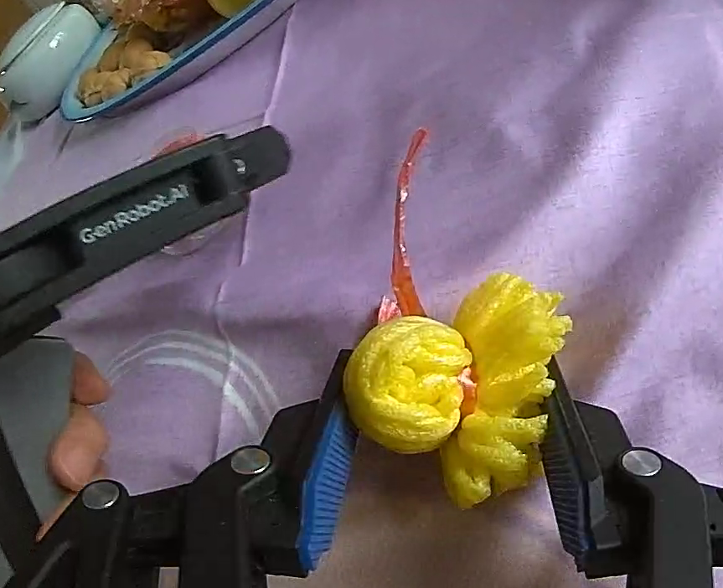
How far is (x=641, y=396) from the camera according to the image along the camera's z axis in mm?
110

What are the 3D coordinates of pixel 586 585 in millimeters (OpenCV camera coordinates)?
(48, 69, 97)

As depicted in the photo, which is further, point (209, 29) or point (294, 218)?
point (209, 29)

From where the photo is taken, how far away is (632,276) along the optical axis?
12.4 centimetres

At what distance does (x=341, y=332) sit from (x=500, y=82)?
113 mm

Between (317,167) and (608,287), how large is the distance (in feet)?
0.407

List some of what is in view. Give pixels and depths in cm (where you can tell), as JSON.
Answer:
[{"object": "orange strip", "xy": [405, 235], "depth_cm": 16.5}, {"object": "yellow foam fruit net", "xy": [455, 394]}]

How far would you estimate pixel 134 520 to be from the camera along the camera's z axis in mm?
72

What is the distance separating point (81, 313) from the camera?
0.236 m

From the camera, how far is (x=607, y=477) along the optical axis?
0.074m

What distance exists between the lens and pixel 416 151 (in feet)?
0.599

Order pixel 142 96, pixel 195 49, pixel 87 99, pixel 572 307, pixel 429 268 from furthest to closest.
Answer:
pixel 87 99, pixel 142 96, pixel 195 49, pixel 429 268, pixel 572 307

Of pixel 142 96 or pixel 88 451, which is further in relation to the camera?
pixel 142 96

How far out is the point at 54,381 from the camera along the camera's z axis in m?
0.136

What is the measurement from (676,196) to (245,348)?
0.146 meters

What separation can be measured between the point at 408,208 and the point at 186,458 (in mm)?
116

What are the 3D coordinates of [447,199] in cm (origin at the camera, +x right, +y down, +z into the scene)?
(2.8, -3.1, 16.5)

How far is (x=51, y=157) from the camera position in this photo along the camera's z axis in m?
0.381
